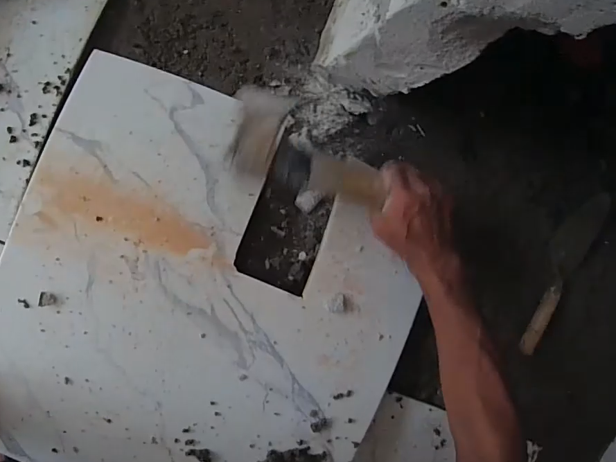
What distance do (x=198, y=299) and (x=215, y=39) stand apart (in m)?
0.317

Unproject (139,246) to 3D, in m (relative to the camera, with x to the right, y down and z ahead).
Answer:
(-0.180, 0.015, 0.431)

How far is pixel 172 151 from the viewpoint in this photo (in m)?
0.452

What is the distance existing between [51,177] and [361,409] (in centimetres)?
47.0

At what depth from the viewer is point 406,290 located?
0.545 metres

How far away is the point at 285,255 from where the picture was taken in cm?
52.7

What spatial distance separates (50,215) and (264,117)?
0.826 ft

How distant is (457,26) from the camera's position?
279mm

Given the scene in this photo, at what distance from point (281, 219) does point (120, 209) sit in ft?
0.630

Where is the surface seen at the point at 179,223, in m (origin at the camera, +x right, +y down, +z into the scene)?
(-0.138, -0.009, 0.449)

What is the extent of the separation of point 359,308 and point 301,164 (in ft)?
0.613

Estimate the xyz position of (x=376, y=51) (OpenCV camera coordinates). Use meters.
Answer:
(0.069, -0.157, 0.352)

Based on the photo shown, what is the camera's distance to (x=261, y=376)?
471mm

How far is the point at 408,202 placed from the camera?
0.429 meters

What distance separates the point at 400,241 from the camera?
440 mm

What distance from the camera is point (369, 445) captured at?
575mm

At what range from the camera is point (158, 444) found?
0.421m
